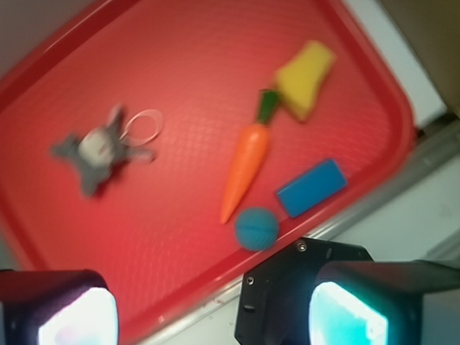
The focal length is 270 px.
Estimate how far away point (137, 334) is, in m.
0.277
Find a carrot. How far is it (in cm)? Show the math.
Location: (255, 136)
Edges: (234, 210), (268, 89)
Apparent span = √((268 − 234)² + (210 − 89)²) = 126 px
True span ≈ 11.8 cm
Distance = focal length × true span / apparent span = 270 × 11.8 / 126 = 25.3 cm
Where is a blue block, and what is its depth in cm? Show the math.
Location: (325, 179)
Edges: (283, 206), (340, 170)
Apparent span = √((340 − 283)² + (206 − 170)²) = 67 px
True span ≈ 6.2 cm
Distance = focal length × true span / apparent span = 270 × 6.2 / 67 = 25.0 cm
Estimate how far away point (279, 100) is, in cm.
24.8
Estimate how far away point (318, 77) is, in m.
0.225
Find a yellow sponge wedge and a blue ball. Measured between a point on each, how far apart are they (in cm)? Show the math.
Yellow sponge wedge: pixel (300, 78), depth ≈ 22.6 cm
Blue ball: pixel (257, 227), depth ≈ 23.4 cm
Difference in the image plane ≈ 13.4 cm
Depth difference = 23.4 − 22.6 = 0.8 cm
Distance = √(difference in the image plane² + depth difference²) = √(13.4² + 0.8²) = 13.4 cm
